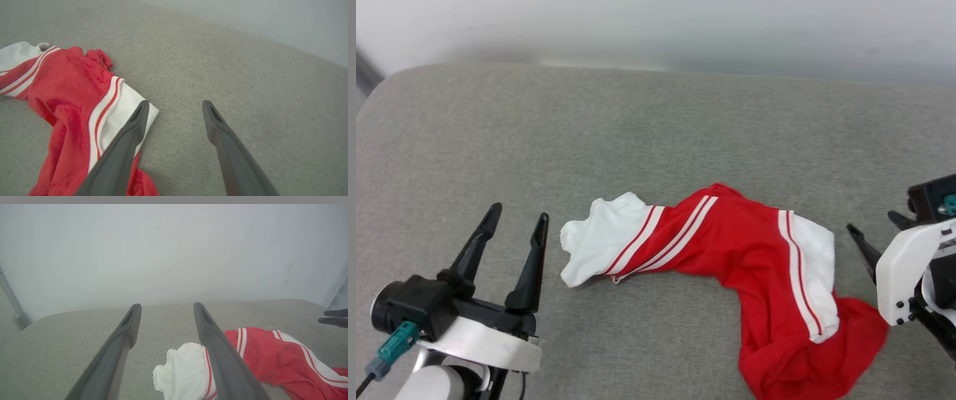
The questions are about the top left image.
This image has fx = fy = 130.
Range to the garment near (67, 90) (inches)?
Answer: I'd say 5.7 in.
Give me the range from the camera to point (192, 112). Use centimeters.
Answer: Close to 19.4 cm.
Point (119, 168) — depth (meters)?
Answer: Somewhere near 0.063 m.
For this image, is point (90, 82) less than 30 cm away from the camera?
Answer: Yes
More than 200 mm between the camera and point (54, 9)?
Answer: Yes
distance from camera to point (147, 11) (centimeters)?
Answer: Somewhere near 30.6 cm.
